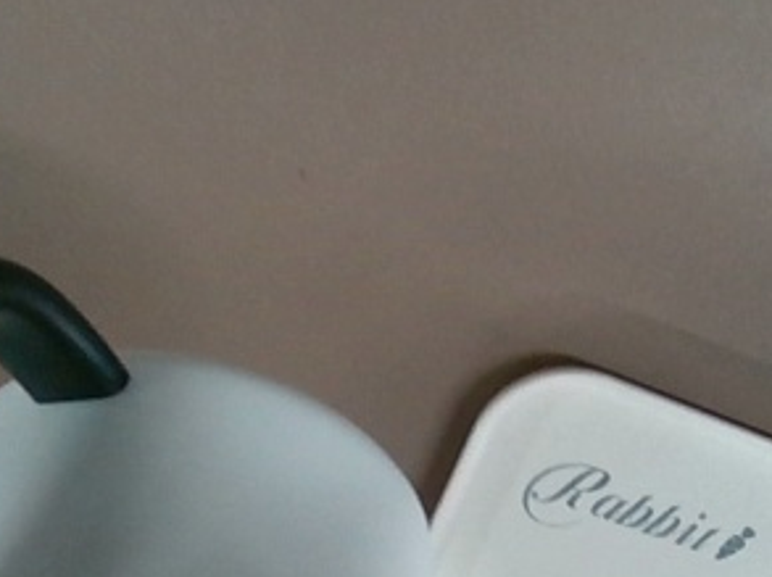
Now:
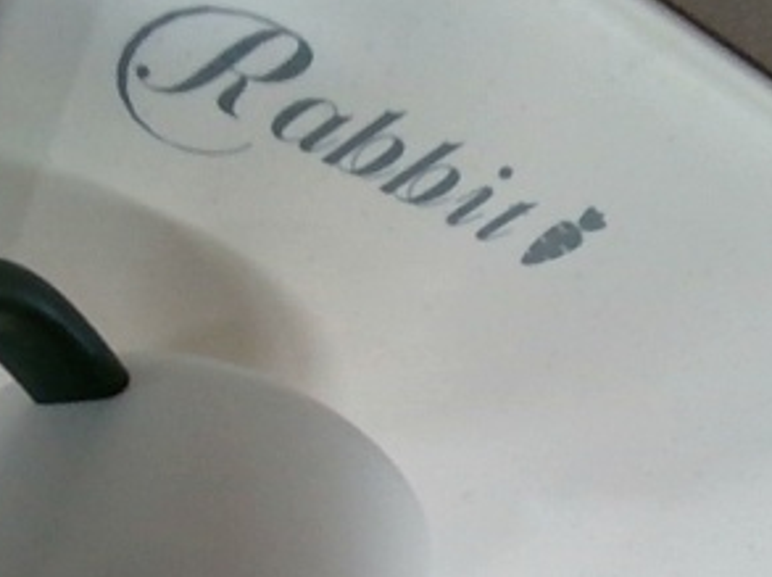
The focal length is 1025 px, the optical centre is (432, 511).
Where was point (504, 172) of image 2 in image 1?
[701, 516]
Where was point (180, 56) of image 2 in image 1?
[552, 486]
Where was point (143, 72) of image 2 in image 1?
[535, 494]
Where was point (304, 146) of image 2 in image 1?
[605, 516]
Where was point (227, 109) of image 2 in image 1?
[571, 505]
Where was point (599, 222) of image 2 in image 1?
[752, 533]
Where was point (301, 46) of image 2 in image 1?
[605, 474]
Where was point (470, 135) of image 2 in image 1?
[683, 501]
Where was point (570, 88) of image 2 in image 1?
[728, 474]
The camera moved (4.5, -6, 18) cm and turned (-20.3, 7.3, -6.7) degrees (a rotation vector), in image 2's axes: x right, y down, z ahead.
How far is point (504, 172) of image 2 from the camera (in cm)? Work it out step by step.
In image 1: (701, 516)
Lens distortion: small
Without the rotation = (701, 516) rotated by (20.3, -7.3, 6.7) degrees = (595, 169)
Parallax in x = 595 - 504 = 91 px
Pixels from centre = 595 - 432 = 163 px
Depth = (focal length * move right - pixels from centre * move ahead) / parallax = (1025 * 4.5 - 163 * 18) / 91 = (4612.5 - 2934) / 91 = 1678.5 / 91 = 18.4 cm
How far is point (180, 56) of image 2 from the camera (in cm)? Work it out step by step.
In image 1: (552, 486)
Lens distortion: small
Without the rotation = (552, 486) rotated by (20.3, -7.3, 6.7) degrees = (448, 113)
Parallax in x = 448 - 180 = 268 px
Pixels from centre = 448 - 432 = 16 px
Depth = (focal length * move right - pixels from centre * move ahead) / parallax = (1025 * 4.5 - 16 * 18) / 268 = (4612.5 - 288) / 268 = 4324.5 / 268 = 16.1 cm
